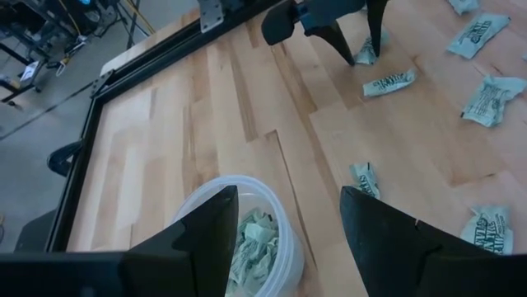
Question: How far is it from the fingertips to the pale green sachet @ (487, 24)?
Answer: About 12.5 in straight-line.

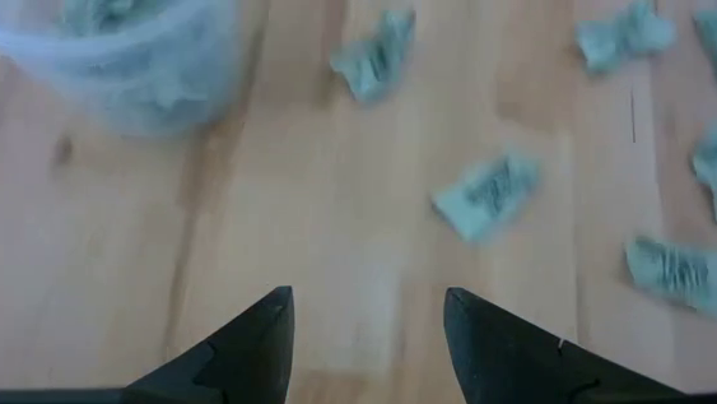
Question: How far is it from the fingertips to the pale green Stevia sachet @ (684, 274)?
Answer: About 7.1 in straight-line.

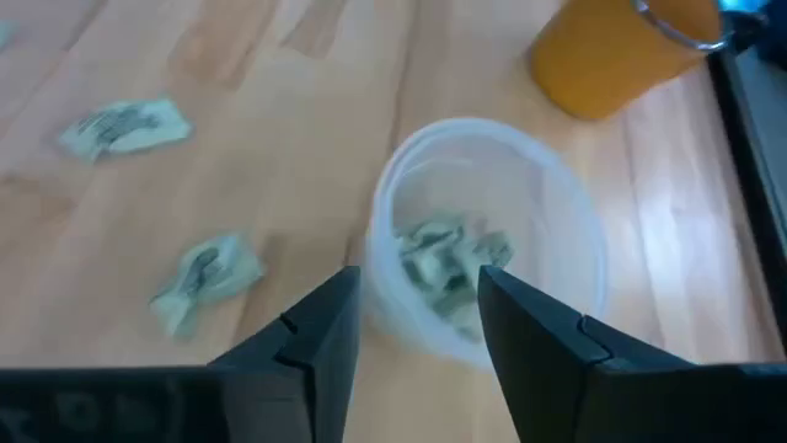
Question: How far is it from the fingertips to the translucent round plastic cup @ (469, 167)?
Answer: About 4.1 in straight-line.

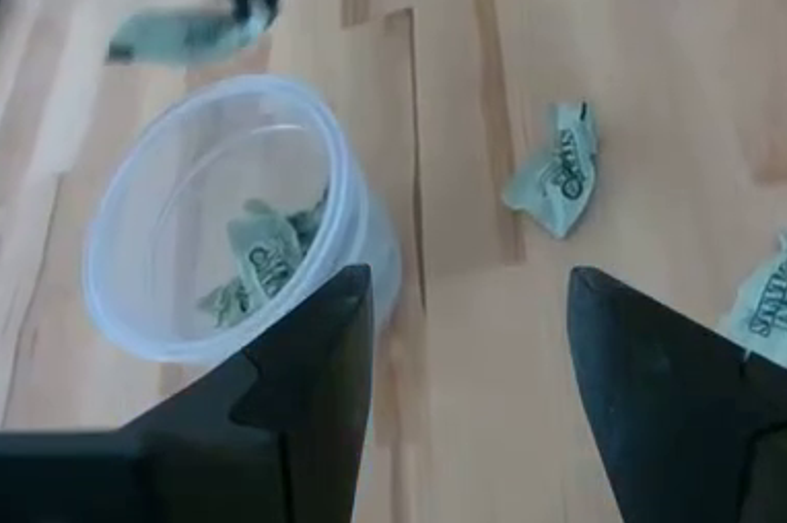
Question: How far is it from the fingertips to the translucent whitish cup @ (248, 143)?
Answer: About 6.8 in straight-line.

